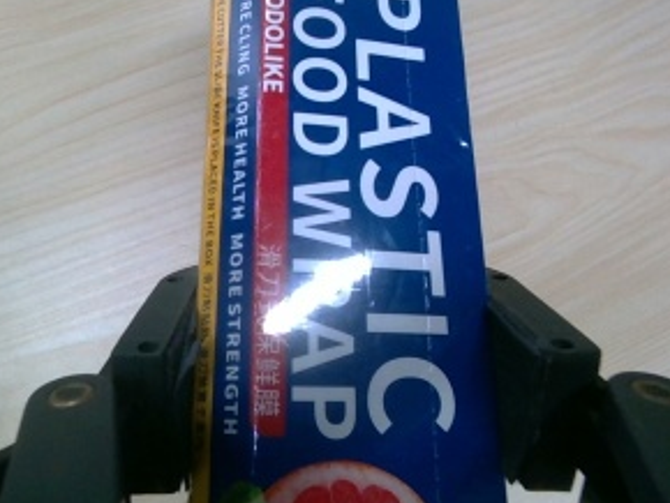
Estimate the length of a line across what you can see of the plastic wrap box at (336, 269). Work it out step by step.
Physical span: about 5.0 cm
Opposite edges: (202, 269), (484, 269)
Span in pixels = 484 - 202 = 282 px
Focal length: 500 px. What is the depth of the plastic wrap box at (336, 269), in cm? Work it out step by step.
Depth = focal length * physical span / span in pixels = 500 * 5.0 / 282 = 8.9 cm
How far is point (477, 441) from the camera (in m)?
0.082
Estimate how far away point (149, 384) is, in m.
0.071
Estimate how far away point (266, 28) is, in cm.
10.0
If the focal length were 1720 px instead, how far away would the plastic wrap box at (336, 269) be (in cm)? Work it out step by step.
Depth = focal length * physical span / span in pixels = 1720 * 5.0 / 282 = 30.5 cm
